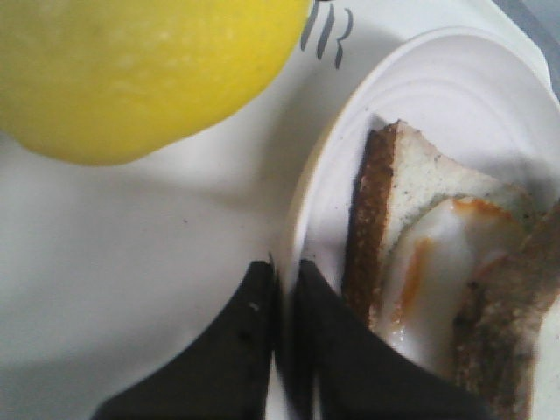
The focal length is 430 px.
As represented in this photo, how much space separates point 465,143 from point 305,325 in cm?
14.5

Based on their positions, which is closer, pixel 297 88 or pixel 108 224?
pixel 108 224

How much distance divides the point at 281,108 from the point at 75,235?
0.093 metres

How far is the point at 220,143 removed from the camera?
0.511 ft

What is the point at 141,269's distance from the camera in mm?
134

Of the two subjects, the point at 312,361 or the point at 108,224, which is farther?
the point at 108,224

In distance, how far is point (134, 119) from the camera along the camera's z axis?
0.280ft

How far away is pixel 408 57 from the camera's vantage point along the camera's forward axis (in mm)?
155

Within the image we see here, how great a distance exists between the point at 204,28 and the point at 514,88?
0.544 feet

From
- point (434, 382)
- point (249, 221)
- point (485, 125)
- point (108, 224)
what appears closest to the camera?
point (434, 382)

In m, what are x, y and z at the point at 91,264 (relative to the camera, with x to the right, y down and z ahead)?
(-0.054, 0.021, 0.124)

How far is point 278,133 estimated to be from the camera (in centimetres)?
17.5

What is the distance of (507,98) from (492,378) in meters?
0.122

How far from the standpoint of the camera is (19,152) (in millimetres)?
113

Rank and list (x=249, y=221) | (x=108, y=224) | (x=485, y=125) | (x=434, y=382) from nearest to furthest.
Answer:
1. (x=434, y=382)
2. (x=108, y=224)
3. (x=249, y=221)
4. (x=485, y=125)

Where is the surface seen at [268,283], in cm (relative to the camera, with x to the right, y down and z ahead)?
(-0.3, 2.4, 10.9)

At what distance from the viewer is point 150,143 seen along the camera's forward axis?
0.094 meters

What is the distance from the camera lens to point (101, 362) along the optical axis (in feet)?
0.411

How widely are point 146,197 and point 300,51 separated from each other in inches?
3.71

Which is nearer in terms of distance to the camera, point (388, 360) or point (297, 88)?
point (388, 360)

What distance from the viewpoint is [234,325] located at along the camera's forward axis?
0.085 meters

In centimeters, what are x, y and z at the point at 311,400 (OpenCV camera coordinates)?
(0.7, 4.7, 9.7)

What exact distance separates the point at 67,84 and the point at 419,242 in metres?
0.124
